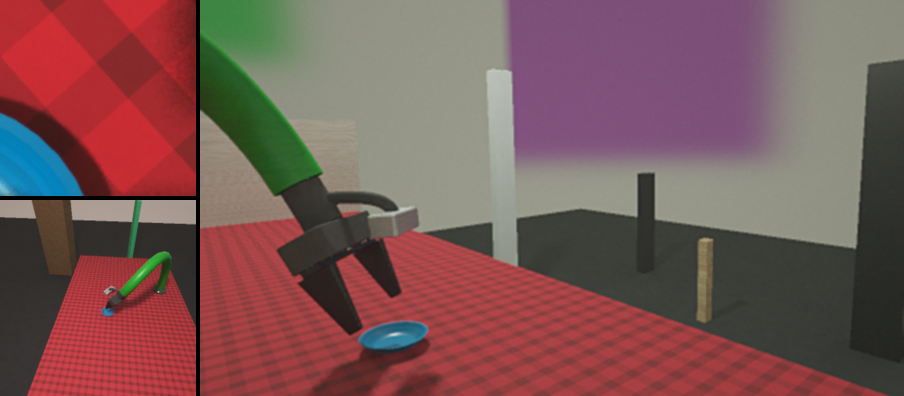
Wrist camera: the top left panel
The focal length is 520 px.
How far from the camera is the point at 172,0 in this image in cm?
14.5

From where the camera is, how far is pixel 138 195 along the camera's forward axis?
5.36 inches

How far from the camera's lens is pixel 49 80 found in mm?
138

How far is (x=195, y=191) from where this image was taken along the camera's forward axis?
13.8 centimetres

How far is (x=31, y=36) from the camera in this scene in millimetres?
139

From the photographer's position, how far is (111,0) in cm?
14.3
